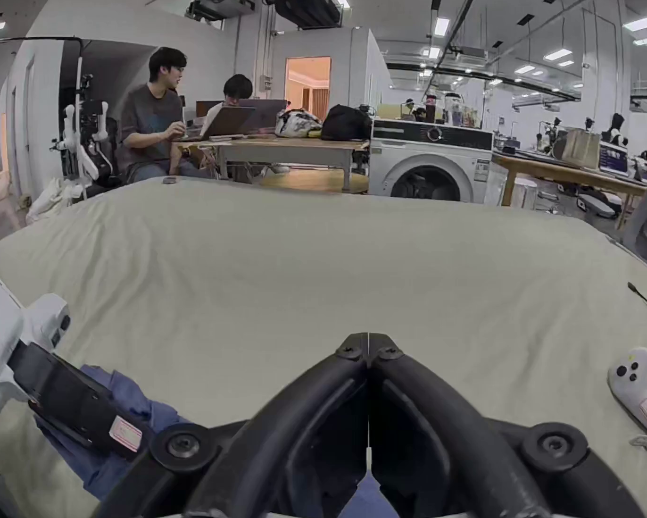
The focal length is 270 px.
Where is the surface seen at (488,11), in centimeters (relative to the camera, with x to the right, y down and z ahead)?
(431.1, -673.2, 409.7)

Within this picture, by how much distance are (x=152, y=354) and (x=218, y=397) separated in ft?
0.366

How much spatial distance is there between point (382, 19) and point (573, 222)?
7808mm

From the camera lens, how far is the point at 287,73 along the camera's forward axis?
17.209 ft

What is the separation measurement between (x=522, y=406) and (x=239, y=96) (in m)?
2.055

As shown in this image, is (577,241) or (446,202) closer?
(577,241)

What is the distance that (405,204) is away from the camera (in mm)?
843

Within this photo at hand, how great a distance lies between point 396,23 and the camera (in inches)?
201.84

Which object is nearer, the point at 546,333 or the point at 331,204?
the point at 546,333

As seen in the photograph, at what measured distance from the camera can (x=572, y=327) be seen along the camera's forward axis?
27.7 centimetres

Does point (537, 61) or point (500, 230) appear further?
point (537, 61)

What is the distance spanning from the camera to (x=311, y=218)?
2.294 feet

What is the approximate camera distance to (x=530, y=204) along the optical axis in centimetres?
195.1

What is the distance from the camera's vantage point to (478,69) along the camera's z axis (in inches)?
213.10

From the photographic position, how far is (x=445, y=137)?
1.030 metres

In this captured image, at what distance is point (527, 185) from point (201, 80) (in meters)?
5.861

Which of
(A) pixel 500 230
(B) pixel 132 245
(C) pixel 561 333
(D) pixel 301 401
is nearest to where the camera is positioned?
(D) pixel 301 401

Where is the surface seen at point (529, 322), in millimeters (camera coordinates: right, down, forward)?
(293, 106, 308)

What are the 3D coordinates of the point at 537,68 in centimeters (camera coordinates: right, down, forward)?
(573.1, -508.6, 433.7)

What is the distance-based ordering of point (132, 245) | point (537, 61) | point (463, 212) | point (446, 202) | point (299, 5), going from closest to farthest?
point (132, 245) < point (463, 212) < point (446, 202) < point (299, 5) < point (537, 61)

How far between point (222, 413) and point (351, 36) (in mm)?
6641

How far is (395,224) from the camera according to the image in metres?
0.668

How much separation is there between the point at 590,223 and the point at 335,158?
1242 mm
